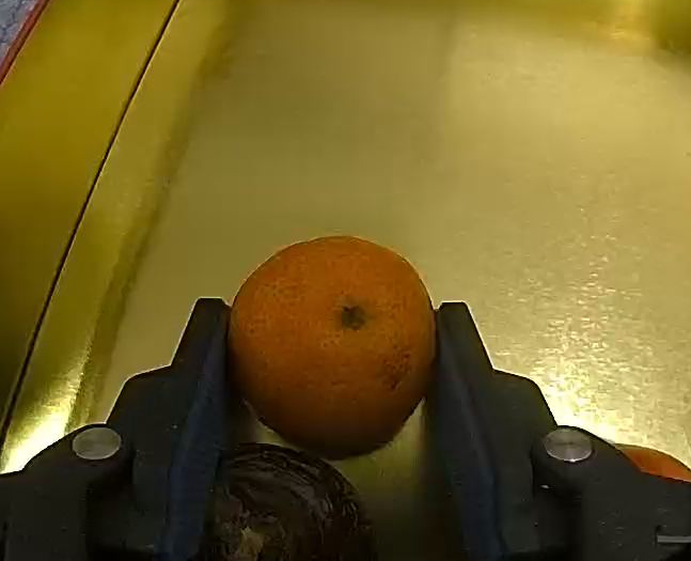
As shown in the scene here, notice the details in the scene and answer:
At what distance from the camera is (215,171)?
0.482ft

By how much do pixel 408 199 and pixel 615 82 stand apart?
65mm

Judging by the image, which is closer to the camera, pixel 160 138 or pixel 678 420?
pixel 678 420

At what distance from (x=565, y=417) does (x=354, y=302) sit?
5.4 centimetres

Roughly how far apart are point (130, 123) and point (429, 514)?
111mm

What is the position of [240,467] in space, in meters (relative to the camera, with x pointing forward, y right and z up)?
(0.106, -0.017, -0.032)

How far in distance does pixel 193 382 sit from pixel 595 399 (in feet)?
0.27

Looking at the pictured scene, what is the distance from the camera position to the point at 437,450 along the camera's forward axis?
5.01 inches

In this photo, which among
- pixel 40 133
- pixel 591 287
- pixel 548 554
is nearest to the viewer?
pixel 548 554

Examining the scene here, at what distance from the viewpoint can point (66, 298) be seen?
136 mm

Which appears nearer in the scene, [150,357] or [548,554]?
[548,554]

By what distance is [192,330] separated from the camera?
0.365 ft

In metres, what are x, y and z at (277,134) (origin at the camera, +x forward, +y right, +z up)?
(0.150, -0.016, 0.034)

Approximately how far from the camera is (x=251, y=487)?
10.2 cm

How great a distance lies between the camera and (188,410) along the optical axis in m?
0.09

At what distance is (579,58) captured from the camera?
0.16 metres

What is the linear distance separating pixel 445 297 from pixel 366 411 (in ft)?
0.13

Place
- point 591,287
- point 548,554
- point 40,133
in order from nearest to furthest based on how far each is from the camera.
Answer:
point 548,554, point 40,133, point 591,287

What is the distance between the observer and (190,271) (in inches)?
5.50

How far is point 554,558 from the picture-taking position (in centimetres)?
7.1

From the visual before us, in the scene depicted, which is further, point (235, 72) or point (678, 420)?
point (235, 72)

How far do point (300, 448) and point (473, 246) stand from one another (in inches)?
2.25

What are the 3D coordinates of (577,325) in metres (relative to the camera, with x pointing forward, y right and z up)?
(0.135, 0.049, -0.011)
